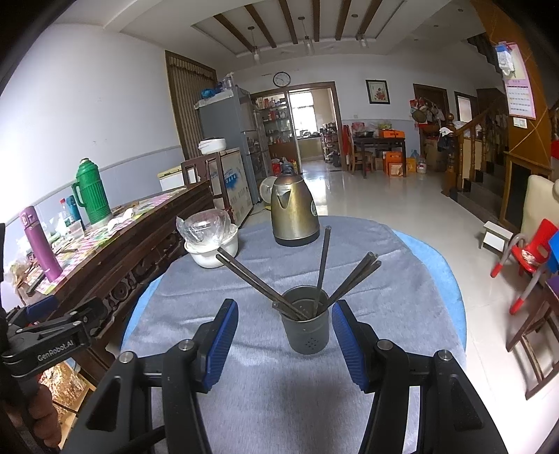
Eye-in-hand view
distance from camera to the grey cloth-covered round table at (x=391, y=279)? Around 46.0 centimeters.
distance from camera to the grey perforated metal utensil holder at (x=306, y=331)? Around 30.5 centimeters.
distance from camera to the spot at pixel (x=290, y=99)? Around 381.4 centimeters.
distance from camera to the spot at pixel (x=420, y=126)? Around 346.0 centimeters.
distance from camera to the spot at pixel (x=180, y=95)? Around 206.1 centimeters.
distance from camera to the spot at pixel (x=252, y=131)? Around 298.8 centimeters.
